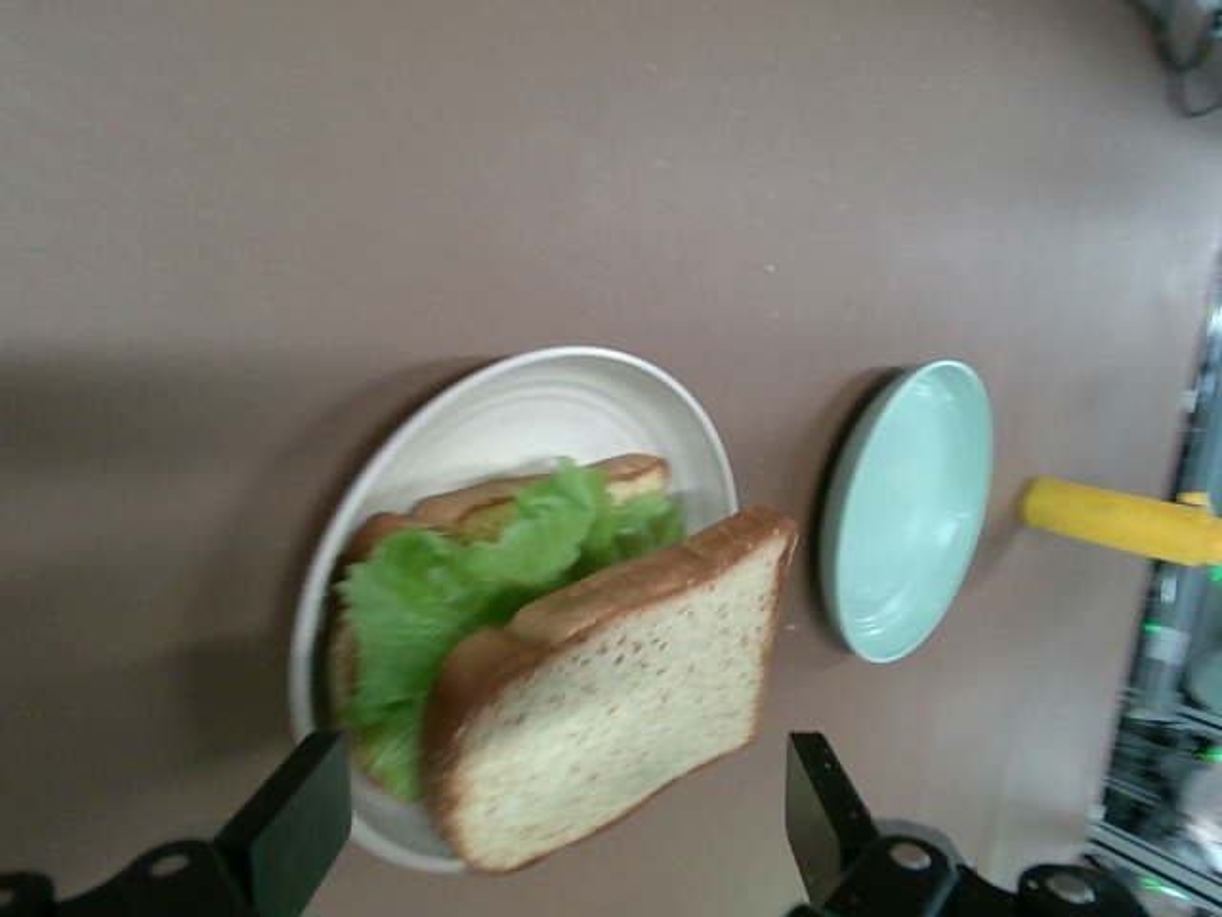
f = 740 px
The distance from the slice near [621, 682] to the sandwich near [545, 654] is 3.9 centimeters.
The image puts the sandwich near [545, 654] at a depth of 22.1 centimeters.
Weighing the slice near [621, 682] against the plate near [913, 467] for camera distance, the nearer is the slice.
The Euclidean distance from the lettuce near [426, 591] to the plate near [913, 467] measures 37.6 centimeters.
